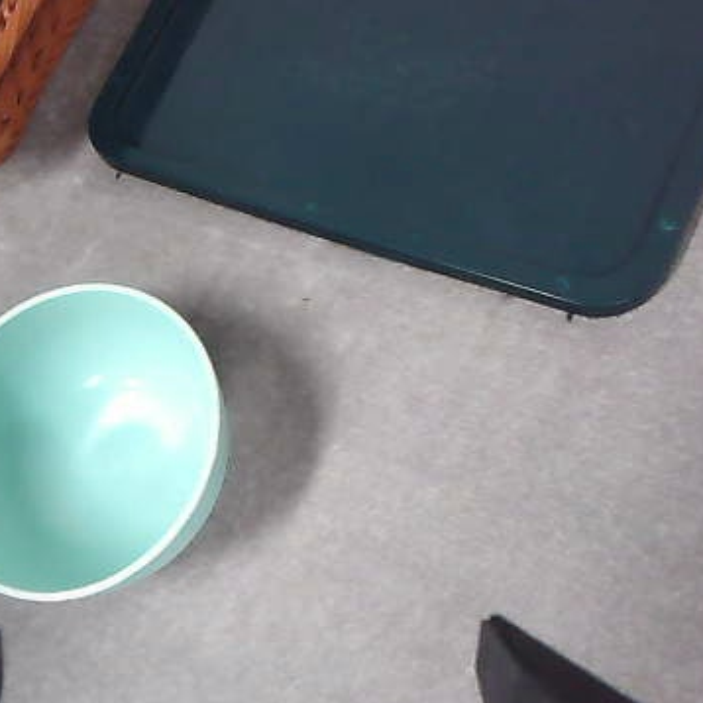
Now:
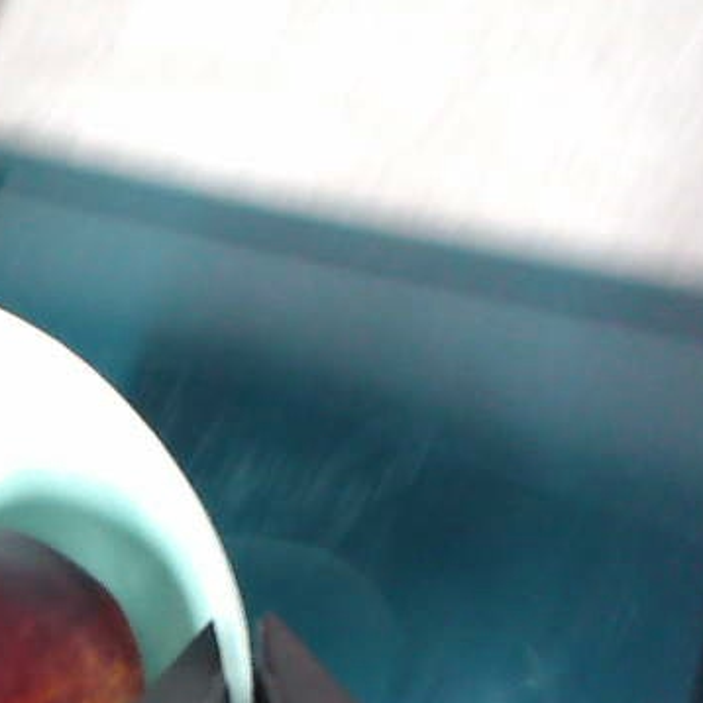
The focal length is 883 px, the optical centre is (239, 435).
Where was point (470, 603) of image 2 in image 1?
[535, 135]
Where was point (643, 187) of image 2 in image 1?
out of view
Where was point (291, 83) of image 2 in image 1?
out of view
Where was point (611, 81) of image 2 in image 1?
out of view
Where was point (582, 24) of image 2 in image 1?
out of view
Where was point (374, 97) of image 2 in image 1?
out of view
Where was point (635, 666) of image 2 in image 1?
[634, 165]
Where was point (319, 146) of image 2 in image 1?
out of view
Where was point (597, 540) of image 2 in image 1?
[623, 98]
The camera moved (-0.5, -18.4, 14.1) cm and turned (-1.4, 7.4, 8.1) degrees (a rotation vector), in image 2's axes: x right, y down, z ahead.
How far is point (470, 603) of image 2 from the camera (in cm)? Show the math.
Match in image 1: (535, 135)
Lens distortion: small
Without the rotation = (535, 135) rotated by (1.4, -7.4, -8.1) degrees = (370, 90)
Parallax in y = 90 - 603 = -513 px
Pixels from centre = 90 - 435 = -345 px
Depth = (focal length × move down - pixels from centre × move ahead) / parallax = (883 × (-18.4) - (-345) × 14.1) / (-513) = (-16247.2 - (-4864.5)) / (-513) = -11382.7 / (-513) = 22.2 cm
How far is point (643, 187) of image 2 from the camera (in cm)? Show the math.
Match in image 1: out of view, so can't triangulate
Depth by eye ≈ 24.1 cm
